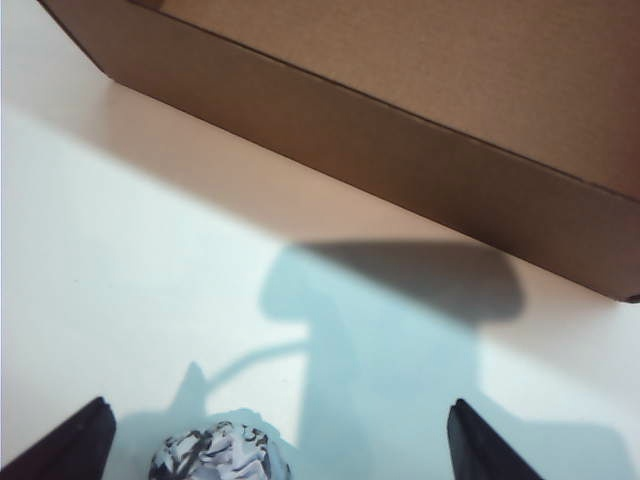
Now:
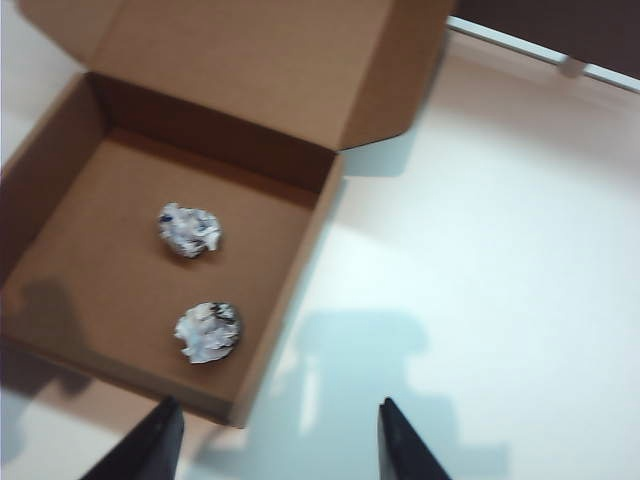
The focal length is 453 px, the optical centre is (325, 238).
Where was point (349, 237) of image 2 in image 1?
out of view
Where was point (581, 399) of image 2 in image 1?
out of view
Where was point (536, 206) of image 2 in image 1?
out of view
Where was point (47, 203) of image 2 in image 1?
out of view
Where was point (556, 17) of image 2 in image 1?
out of view
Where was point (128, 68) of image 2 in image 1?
out of view
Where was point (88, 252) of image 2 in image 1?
out of view
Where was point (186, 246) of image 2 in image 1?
out of view
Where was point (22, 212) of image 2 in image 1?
out of view
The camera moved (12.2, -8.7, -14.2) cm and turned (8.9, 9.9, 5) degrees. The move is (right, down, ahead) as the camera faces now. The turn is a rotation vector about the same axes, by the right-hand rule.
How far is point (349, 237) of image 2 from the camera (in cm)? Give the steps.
Match in image 1: out of view, so can't triangulate
Depth: about 35.3 cm
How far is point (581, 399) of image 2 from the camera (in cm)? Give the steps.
Match in image 1: out of view, so can't triangulate
Depth: about 31.4 cm
